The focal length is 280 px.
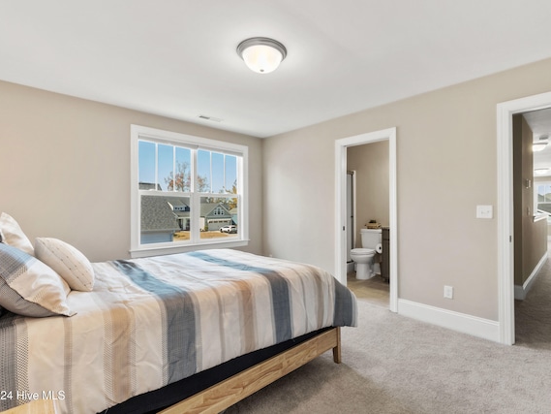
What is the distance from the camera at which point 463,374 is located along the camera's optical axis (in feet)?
6.56

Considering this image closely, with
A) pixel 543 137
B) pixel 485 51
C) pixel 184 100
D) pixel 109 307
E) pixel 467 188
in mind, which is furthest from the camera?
pixel 543 137

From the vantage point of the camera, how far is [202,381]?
153 centimetres

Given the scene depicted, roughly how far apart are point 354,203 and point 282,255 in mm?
1853

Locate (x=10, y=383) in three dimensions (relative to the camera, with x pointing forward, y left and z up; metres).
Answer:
(1.08, 0.98, -0.65)

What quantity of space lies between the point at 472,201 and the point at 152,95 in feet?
11.6

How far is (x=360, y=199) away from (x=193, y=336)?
4.66 meters

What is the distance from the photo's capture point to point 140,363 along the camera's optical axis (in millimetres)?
1331

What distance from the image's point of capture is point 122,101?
3349 millimetres

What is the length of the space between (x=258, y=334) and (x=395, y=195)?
2.35 m

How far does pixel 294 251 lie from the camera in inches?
177

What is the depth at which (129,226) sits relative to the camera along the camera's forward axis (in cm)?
358

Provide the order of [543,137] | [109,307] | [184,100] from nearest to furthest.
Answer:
1. [109,307]
2. [184,100]
3. [543,137]

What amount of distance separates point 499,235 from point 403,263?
38.6 inches

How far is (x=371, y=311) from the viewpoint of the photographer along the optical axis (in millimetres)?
3300

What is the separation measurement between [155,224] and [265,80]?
2404 millimetres

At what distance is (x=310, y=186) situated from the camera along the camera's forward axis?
425 centimetres

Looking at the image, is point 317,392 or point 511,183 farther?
point 511,183

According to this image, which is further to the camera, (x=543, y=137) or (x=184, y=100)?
(x=543, y=137)

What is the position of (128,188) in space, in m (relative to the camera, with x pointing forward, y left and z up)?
(3.58, 1.82, 0.23)

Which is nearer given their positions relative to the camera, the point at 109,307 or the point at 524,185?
the point at 109,307

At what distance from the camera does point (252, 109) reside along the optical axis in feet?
11.7

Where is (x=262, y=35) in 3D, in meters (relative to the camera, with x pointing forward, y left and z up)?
(2.06, 0.09, 1.25)
